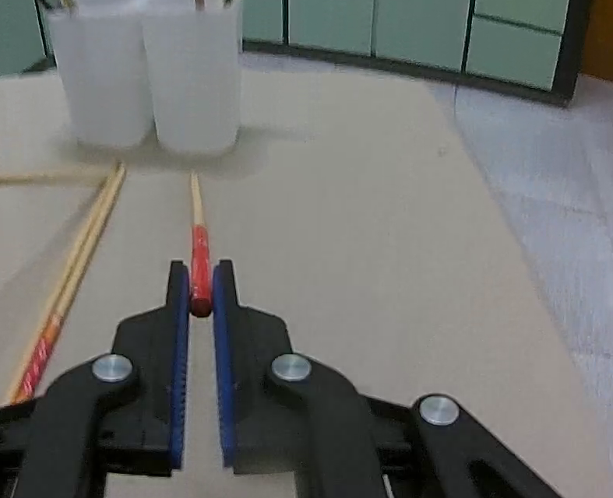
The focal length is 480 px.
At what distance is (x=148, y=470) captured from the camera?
0.068 meters

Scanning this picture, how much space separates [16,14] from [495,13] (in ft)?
5.990

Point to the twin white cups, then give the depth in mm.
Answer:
(150, 71), 323 mm

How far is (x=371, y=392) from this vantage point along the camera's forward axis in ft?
0.739

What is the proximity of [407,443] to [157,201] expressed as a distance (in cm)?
28.2

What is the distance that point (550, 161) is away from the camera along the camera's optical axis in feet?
4.478

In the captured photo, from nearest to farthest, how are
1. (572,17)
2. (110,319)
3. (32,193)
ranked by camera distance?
(110,319) < (32,193) < (572,17)

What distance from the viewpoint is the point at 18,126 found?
15.20 inches

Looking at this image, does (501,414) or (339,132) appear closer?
(501,414)

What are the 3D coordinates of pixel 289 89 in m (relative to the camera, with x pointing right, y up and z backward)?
(-0.015, 0.159, -0.464)

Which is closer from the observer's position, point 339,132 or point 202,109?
point 202,109

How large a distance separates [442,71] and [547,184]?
686mm

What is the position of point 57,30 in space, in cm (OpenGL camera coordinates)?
(-18.1, 15.9, -29.1)

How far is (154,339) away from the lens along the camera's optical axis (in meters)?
0.090

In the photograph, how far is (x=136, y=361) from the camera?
3.27 inches

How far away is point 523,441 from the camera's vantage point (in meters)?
0.204

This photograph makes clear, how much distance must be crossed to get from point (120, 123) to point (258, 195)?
5.27 inches

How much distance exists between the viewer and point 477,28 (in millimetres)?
1554
